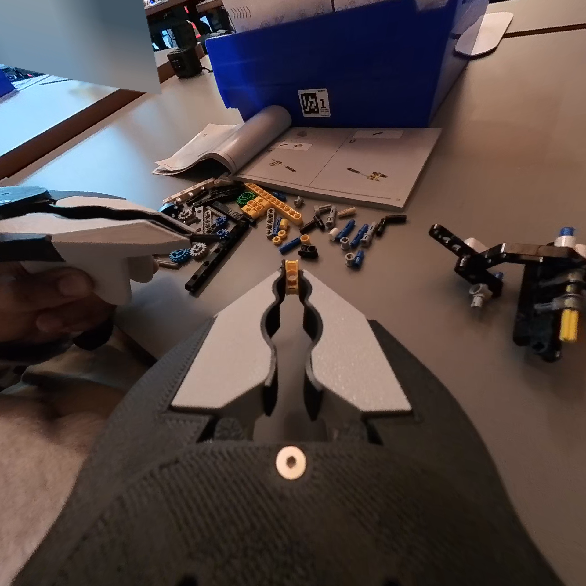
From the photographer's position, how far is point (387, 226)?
202mm

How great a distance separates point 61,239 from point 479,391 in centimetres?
22.6

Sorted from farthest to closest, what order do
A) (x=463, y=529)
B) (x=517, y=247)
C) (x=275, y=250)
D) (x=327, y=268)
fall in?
(x=275, y=250) > (x=327, y=268) > (x=517, y=247) > (x=463, y=529)

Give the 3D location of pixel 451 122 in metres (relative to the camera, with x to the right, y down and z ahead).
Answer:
(0.169, -0.181, 0.261)

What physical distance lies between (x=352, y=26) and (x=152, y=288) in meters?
0.297

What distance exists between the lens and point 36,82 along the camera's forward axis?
126.2cm

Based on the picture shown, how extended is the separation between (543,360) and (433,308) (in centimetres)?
5.4

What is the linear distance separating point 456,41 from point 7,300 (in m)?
0.412

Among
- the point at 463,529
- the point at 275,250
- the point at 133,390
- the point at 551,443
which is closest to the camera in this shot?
the point at 463,529

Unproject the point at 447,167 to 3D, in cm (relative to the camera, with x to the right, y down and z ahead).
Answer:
(14.1, -11.5, 22.5)

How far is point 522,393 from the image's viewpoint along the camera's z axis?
0.395 feet

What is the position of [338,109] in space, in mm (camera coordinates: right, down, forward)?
(53, -216, 290)

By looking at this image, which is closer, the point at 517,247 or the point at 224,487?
the point at 224,487

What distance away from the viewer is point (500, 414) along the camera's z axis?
11.8 cm

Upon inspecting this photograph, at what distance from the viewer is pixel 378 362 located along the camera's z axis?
0.252ft

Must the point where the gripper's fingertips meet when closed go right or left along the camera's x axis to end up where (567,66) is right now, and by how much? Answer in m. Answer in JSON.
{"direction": "right", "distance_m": 0.299}

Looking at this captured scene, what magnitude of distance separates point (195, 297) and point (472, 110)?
1.135 feet

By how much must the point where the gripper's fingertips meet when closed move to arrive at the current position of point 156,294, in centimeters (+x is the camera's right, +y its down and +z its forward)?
(-12.3, 1.6, 6.9)

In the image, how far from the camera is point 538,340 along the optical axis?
0.372 feet

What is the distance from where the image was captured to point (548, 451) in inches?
4.22

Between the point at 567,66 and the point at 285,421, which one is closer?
the point at 285,421

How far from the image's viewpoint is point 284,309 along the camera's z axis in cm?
18.1

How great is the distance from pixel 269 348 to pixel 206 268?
0.503ft

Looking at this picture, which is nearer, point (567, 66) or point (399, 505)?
point (399, 505)

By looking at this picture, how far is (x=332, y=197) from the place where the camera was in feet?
0.766

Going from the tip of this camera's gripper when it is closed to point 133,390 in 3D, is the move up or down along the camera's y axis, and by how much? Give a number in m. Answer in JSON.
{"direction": "down", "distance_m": 0.041}

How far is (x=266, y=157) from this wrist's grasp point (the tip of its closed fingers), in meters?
0.209
